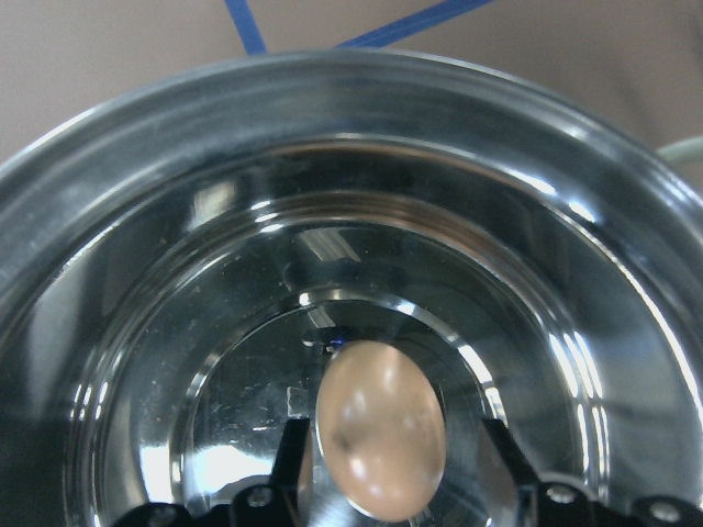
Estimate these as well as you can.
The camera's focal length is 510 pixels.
The distance from the camera to point column 555, row 316 is 20.1 cm.
The camera is separated from point column 639, row 288 by 15.7 cm.
For point column 209, row 93 versus point column 199, row 54, closer to the camera is point column 209, row 93.
Point column 223, row 425 lies at roughly 21.4 cm from the camera.
Of point column 539, row 206 and point column 610, row 114, the camera is closer to point column 539, row 206.
